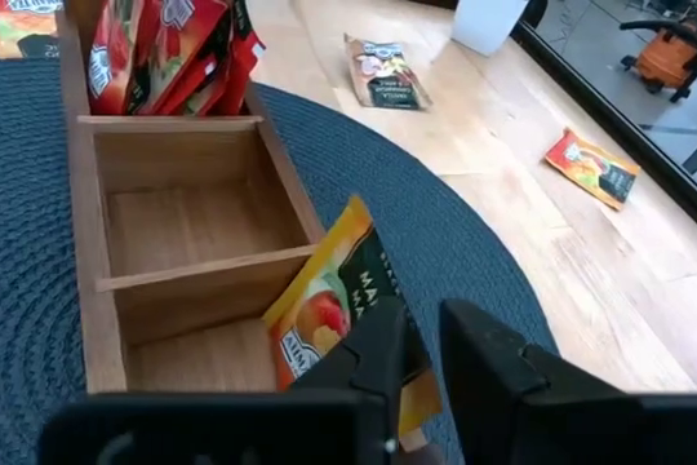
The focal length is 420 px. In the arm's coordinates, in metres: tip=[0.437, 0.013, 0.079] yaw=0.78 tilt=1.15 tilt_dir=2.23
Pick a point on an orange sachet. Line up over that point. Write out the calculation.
Orange sachet: at (340, 304)
Going straight down, the gripper lands at: (351, 417)
Error right in the picture ≈ -0.017 m
Error up in the picture ≈ 0.013 m
Picture right, in the arm's axes = (cos(yaw), sin(yaw)) = (cos(0.78), sin(0.78)) = (0.711, 0.703)
Picture up, in the arm's axes = (-sin(yaw), cos(yaw)) = (-0.703, 0.711)
Move = error right × picture right + error up × picture up = -0.017 × (0.711, 0.703) + 0.013 × (-0.703, 0.711) = (-0.021, -0.003) m
Target = tip + move = (0.437, 0.013) + (-0.021, -0.003) = (0.416, 0.010) m
Length of the move = √((-0.021)² + (-0.003)²) = 0.021 m
Already lined up (within 0.02 m)? 0.021 ≥ 0.02, so no
